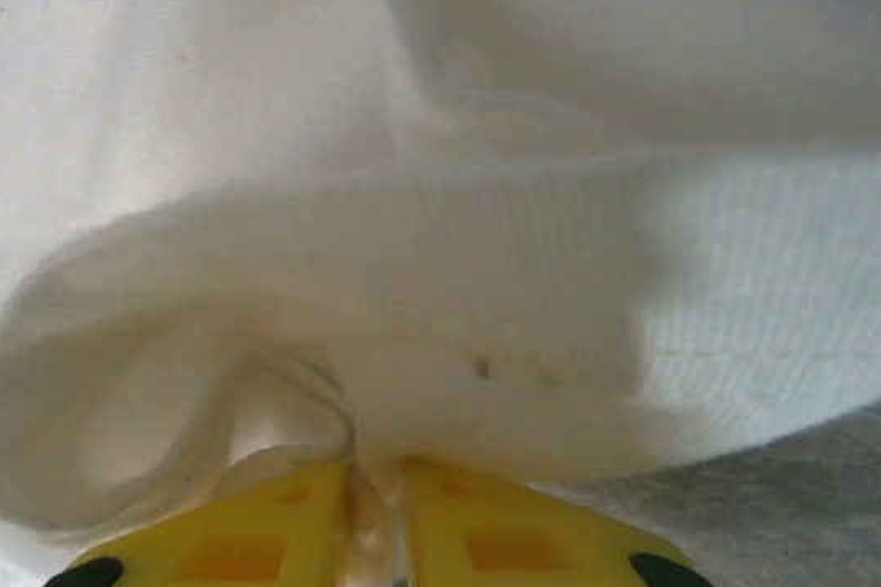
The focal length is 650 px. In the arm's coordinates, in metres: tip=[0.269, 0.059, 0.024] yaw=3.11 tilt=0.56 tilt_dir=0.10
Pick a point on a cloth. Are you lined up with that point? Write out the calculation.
Cloth: pixel (396, 99)
Going straight down, the gripper lands at: (379, 483)
Offset right in the picture ≈ -0.003 m
Offset up in the picture ≈ 0.054 m
Picture right, in the arm's axes = (cos(yaw), sin(yaw)) = (cos(3.11), sin(3.11)) = (-1.000, 0.032)
Picture up, in the arm's axes = (-sin(yaw), cos(yaw)) = (-0.032, -1.000)
Move = offset right * picture right + offset up * picture up = -0.003 * (-1.000, 0.032) + 0.054 * (-0.032, -1.000) = (0.001, -0.054) m
Target = tip + move = (0.269, 0.059) + (0.001, -0.054) = (0.270, 0.005) m
Length of the move = sqrt(0.001^2 + (-0.054)^2) = 0.054 m
Lined up (within 0.02 m)? 0.054 >= 0.02, so no
